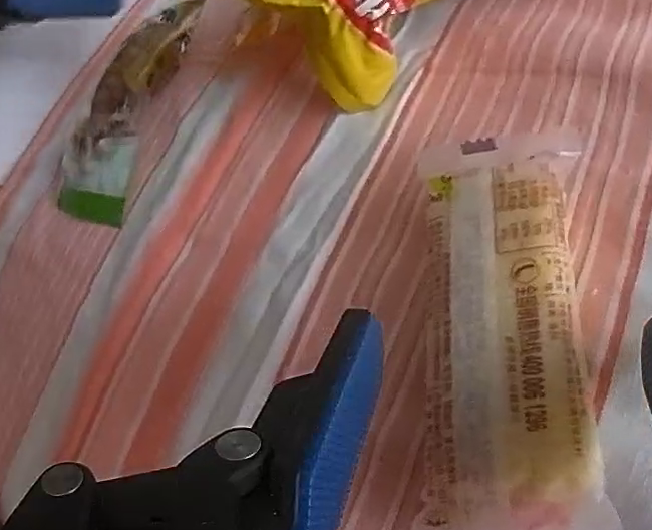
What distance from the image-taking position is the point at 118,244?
0.222 metres

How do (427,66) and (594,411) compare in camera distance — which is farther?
(427,66)

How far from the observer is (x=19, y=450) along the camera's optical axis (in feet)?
0.683

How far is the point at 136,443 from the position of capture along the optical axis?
0.174m

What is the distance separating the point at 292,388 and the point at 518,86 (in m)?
0.103

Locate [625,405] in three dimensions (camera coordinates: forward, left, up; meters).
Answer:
(0.108, -0.056, -0.029)

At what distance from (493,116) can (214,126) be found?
11.4 cm

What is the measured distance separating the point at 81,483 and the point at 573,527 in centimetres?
8.4

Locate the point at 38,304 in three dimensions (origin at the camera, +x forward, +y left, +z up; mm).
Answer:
(238, 121, -20)

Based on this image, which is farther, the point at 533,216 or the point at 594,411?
the point at 533,216

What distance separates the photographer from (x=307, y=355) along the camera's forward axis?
0.156m

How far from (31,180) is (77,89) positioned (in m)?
0.063

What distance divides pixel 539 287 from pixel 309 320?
0.205ft

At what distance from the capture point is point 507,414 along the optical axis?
11.4cm

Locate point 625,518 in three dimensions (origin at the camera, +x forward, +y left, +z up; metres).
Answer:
(0.100, -0.052, -0.050)

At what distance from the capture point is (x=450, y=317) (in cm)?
13.0

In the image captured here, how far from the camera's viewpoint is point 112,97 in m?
0.270

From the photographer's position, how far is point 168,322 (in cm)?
18.9

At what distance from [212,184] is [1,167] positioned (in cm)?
19.3

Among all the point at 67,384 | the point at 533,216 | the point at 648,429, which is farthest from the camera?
the point at 67,384

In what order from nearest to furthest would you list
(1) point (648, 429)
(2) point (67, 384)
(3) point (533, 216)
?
(1) point (648, 429)
(3) point (533, 216)
(2) point (67, 384)

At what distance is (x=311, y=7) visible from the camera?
174 millimetres

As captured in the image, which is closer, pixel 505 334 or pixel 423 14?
pixel 505 334
